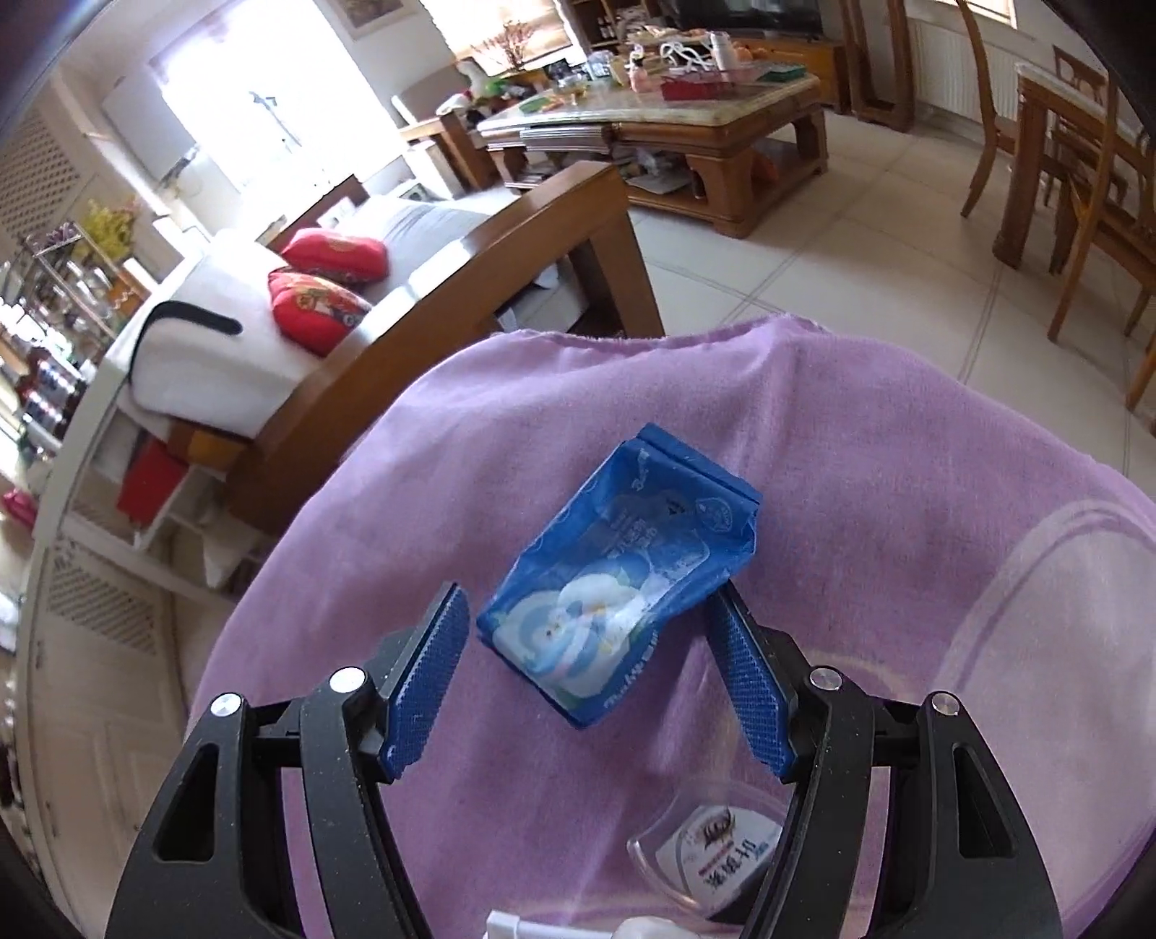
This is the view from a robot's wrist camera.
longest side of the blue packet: 3.0 in.
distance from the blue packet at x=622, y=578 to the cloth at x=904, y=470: 3.6 in.
